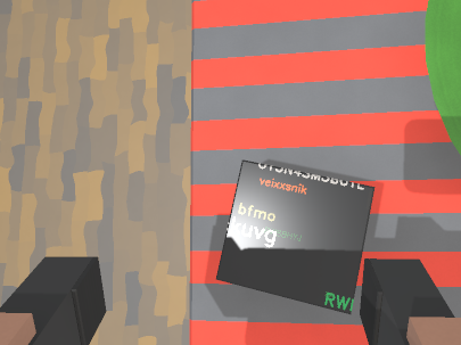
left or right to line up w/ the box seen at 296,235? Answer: Right, no doubt.
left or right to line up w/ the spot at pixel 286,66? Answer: Right, no doubt.
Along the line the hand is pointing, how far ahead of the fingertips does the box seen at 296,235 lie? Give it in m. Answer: Looks like 0.063 metres.
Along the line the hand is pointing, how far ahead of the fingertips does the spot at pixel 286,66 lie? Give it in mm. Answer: 138 millimetres ahead.
